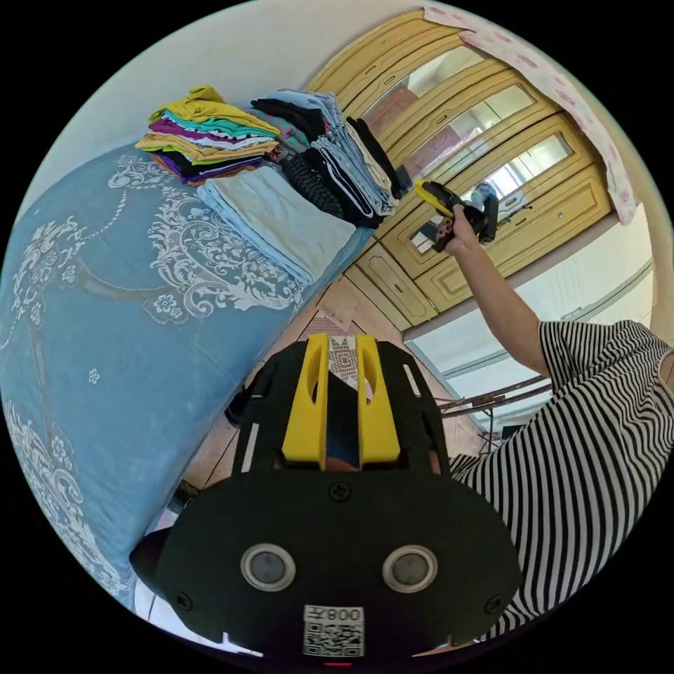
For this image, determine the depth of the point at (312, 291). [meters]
About 0.56 m

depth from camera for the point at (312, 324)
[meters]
About 1.13 m

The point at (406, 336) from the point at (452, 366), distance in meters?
About 0.53 m

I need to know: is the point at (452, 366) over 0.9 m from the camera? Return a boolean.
True

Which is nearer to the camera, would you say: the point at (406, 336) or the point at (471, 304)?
The point at (471, 304)

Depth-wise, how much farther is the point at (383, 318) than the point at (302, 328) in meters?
About 0.62 m

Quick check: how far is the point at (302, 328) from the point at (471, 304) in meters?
About 1.17 m

